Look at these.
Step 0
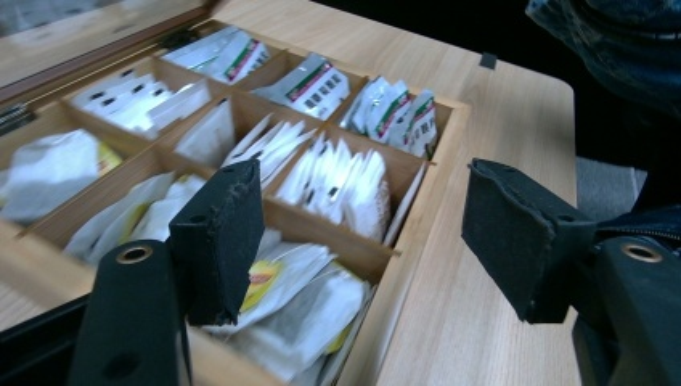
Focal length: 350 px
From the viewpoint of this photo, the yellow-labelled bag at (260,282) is 0.146 meters away.
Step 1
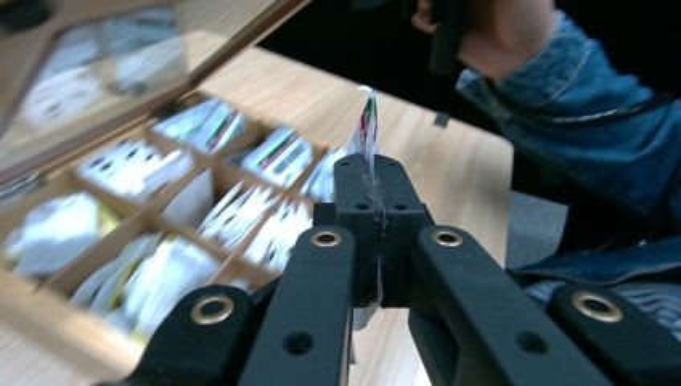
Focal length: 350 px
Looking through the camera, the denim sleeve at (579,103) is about 0.299 meters away.
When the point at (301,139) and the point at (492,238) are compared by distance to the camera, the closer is the point at (301,139).
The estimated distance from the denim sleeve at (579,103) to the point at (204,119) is 0.329 meters.
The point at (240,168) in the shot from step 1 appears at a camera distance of 0.272 meters.
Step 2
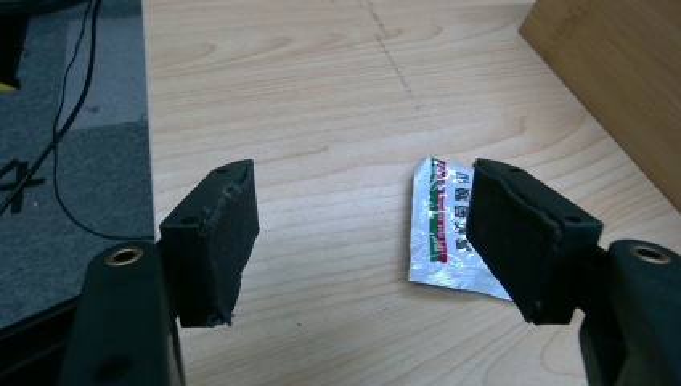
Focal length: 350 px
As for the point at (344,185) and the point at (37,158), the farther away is the point at (37,158).
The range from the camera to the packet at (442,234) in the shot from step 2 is 0.163 meters.
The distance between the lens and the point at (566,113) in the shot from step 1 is 0.308 meters.
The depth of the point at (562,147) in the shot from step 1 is 0.332 meters.
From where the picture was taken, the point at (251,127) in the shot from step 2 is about 0.191 meters away.
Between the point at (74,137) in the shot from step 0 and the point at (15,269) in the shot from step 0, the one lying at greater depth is the point at (74,137) in the shot from step 0.
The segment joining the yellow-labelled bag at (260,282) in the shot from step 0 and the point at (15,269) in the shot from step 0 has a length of 0.093 meters.
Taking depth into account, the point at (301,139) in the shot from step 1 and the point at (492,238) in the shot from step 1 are 0.229 meters apart.
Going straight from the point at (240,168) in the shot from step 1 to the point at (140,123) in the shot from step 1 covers 0.102 meters.
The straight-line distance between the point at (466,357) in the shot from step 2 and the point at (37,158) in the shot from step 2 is 1.119 meters.
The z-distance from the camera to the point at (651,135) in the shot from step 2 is 0.203 meters.
